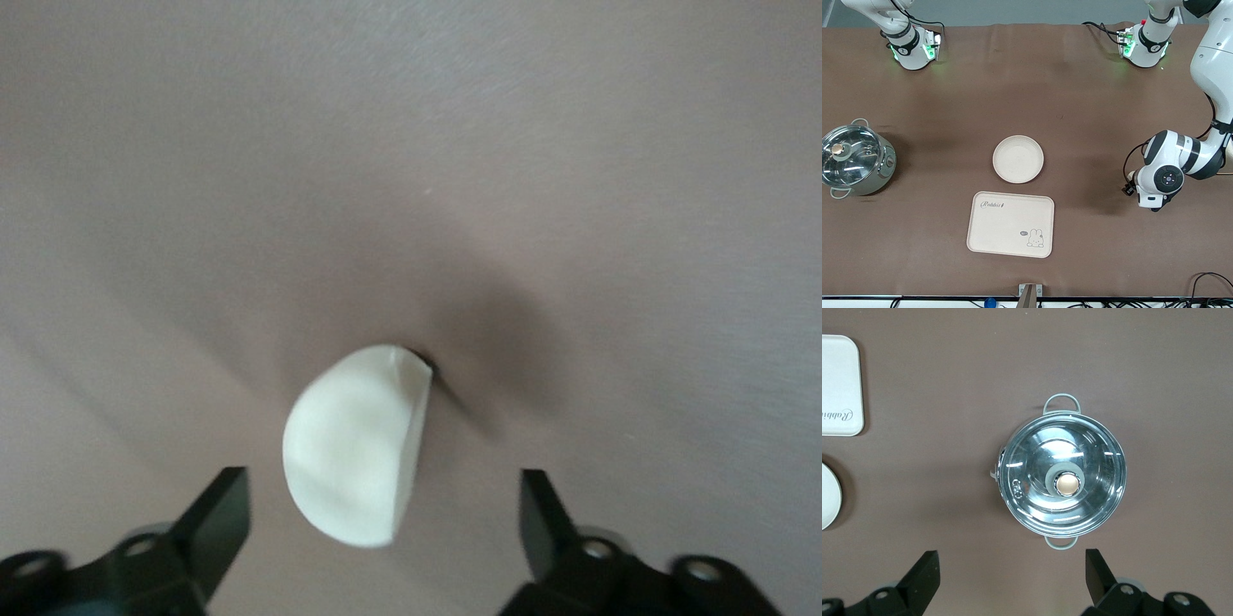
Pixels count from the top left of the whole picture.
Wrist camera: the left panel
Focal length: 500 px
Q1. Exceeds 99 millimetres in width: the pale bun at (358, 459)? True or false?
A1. False.

